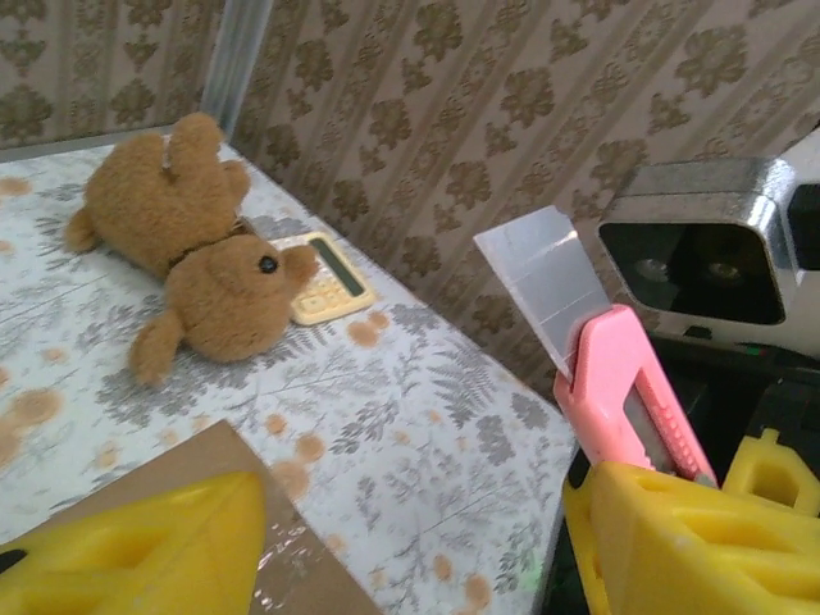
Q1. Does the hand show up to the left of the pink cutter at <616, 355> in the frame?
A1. yes

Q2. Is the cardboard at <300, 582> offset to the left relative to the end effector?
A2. yes

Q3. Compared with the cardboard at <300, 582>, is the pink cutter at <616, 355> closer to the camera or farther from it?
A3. closer

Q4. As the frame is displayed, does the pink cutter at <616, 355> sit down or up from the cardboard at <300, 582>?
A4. up

